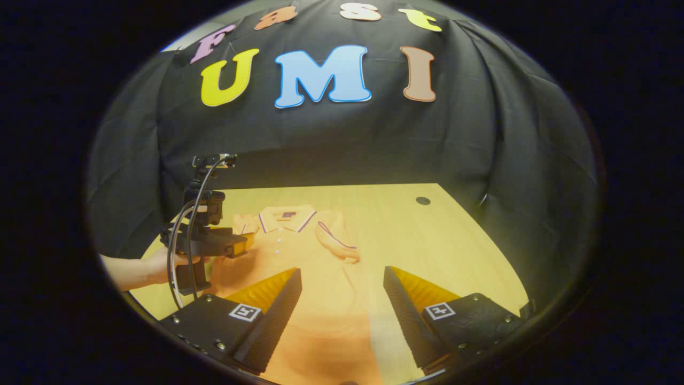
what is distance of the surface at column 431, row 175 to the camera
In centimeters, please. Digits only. 65.2
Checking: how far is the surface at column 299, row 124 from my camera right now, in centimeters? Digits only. 53.8
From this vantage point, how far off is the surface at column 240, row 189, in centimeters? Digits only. 64.9
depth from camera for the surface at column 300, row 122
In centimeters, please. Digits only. 53.4
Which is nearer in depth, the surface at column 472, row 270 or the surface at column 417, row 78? surface at column 472, row 270
